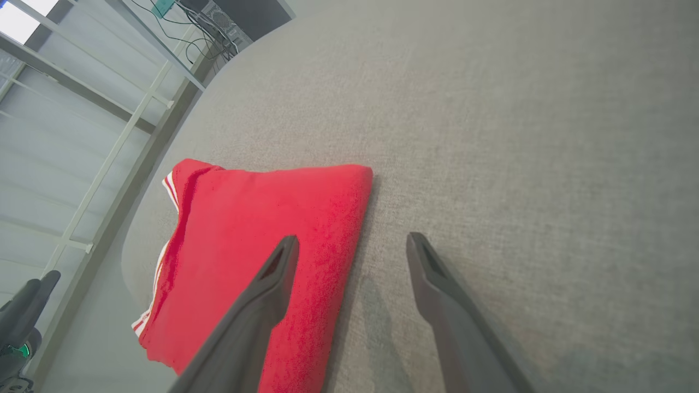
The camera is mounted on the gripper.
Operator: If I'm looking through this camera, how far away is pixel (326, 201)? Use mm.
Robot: 151 mm.
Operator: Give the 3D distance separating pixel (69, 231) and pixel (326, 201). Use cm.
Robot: 167 cm.
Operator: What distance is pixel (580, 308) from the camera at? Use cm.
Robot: 9 cm.
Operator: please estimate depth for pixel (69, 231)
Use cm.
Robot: 120 cm.
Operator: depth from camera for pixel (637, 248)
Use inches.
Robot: 3 in.
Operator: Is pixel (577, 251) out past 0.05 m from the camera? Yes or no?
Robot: Yes.
